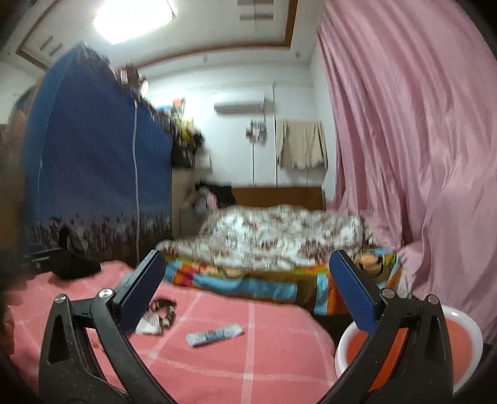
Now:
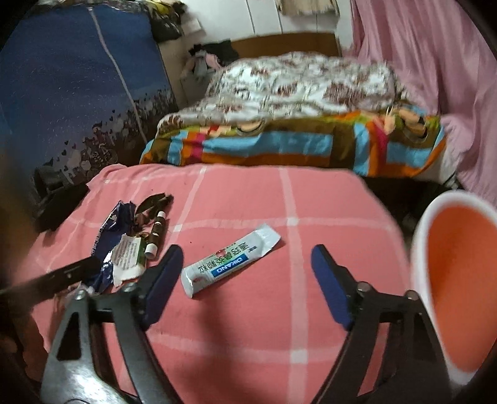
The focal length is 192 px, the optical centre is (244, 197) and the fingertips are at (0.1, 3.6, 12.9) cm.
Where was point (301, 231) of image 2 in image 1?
[255, 330]
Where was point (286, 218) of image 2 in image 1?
[248, 324]
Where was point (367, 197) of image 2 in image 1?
[304, 320]
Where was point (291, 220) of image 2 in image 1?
[251, 325]
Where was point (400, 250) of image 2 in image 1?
[323, 346]
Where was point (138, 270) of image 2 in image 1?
[158, 329]
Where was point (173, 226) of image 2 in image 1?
[179, 316]
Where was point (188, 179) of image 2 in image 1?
[189, 296]
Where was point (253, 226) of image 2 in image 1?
[229, 325]
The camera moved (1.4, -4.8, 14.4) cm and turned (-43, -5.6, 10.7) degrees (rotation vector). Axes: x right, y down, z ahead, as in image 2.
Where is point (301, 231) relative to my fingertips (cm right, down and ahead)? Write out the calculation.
Match in image 1: (255, 330)
Lens distortion: too large to triangulate
Depth by eye: about 14.4 cm
Right of the camera: about 4.4 cm
Down from the camera: about 2.7 cm
From the fingertips = (right, down, depth) - fingertips = (4.4, 2.7, 14.4) - (0.1, 3.6, 12.9) = (4.3, -0.9, 1.5) cm
Between the fingers? no
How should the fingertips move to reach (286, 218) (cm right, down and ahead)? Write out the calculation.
Match in image 1: (248, 324)
Lens distortion: too large to triangulate
Depth by eye: about 15.7 cm
Right of the camera = (x - centre x) * depth / focal length = (286 - 244) * 15.7 / 192 = 3.4 cm
Down from the camera = (y - centre y) * depth / focal length = (218 - 197) * 15.7 / 192 = 1.7 cm
From the fingertips = (right, down, depth) - fingertips = (3.4, 1.7, 15.7) - (0.1, 3.6, 12.9) = (3.3, -1.9, 2.8) cm
Between the fingers? no
